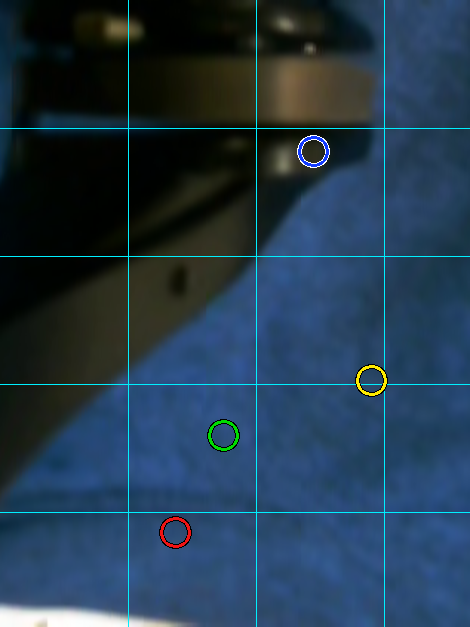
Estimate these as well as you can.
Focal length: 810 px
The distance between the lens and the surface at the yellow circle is 16.7 centimeters.
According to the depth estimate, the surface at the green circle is 17.7 centimeters from the camera.
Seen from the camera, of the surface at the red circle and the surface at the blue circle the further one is the surface at the red circle.
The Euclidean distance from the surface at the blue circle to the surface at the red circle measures 11.2 centimeters.
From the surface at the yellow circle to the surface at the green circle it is 3.3 centimeters.
